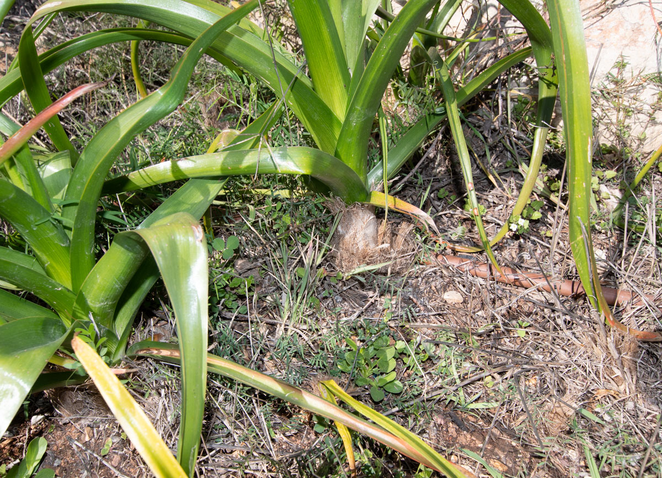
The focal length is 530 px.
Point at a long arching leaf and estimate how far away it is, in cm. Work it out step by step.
Location: (251, 166)
Endpoints: (106, 184), (350, 170)
Size in the image = √((350 − 106)² + (184 − 170)²) = 244 px
Physical size ≈ 38.0 cm
Depth = focal length × physical size ÷ size in the image = 530 × 38.0 ÷ 244 = 82.5 cm
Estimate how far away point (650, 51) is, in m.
1.139
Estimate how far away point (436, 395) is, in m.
0.893
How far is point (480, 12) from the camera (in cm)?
121.3
